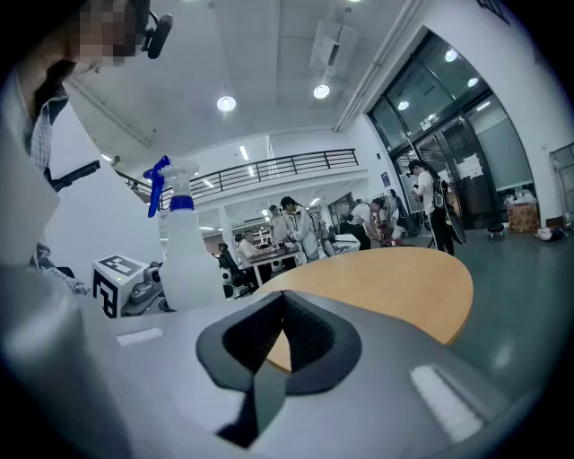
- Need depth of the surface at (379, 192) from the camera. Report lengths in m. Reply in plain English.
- The estimated depth of the surface at (379, 192) from the camera is 3.31 meters.
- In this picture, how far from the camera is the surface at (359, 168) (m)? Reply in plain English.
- Along the camera's viewing axis, the surface at (359, 168) is 3.55 meters out.
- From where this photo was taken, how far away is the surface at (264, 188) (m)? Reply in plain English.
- The surface at (264, 188) has a depth from the camera of 3.51 meters.
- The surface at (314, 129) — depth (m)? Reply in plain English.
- Along the camera's viewing axis, the surface at (314, 129) is 3.73 meters out.
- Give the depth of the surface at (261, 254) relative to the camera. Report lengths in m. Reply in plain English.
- The estimated depth of the surface at (261, 254) from the camera is 2.17 meters.
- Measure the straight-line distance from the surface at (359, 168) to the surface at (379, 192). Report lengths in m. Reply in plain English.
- The Euclidean distance from the surface at (359, 168) to the surface at (379, 192) measures 0.91 meters.
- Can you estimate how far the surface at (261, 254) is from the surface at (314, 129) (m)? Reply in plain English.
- As the crow flies, the surface at (314, 129) to the surface at (261, 254) is 4.08 meters.
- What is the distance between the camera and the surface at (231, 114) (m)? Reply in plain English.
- The range from the camera to the surface at (231, 114) is 3.01 meters.
